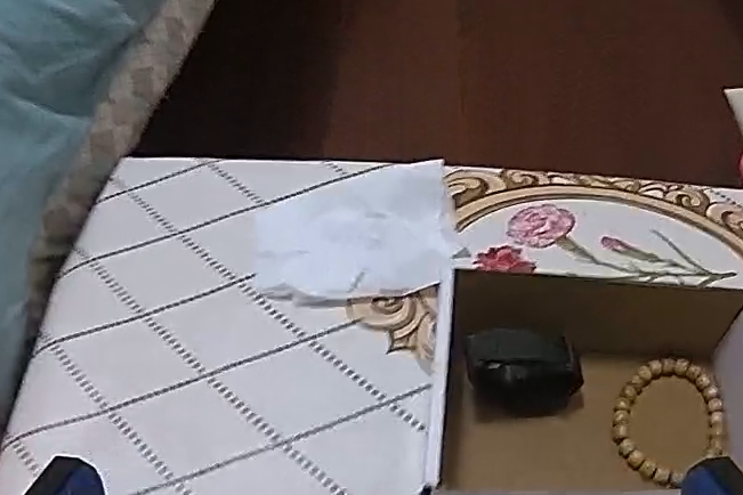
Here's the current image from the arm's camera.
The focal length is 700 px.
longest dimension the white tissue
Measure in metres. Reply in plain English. The longest side of the white tissue is approximately 0.131 m.
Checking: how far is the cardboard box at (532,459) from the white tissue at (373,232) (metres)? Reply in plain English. Measured point to point, the cardboard box at (532,459) and the white tissue at (373,232) are 0.178 m apart.
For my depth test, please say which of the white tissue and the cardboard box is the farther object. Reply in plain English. Ranking the white tissue and the cardboard box by depth, the farther comes out as the white tissue.
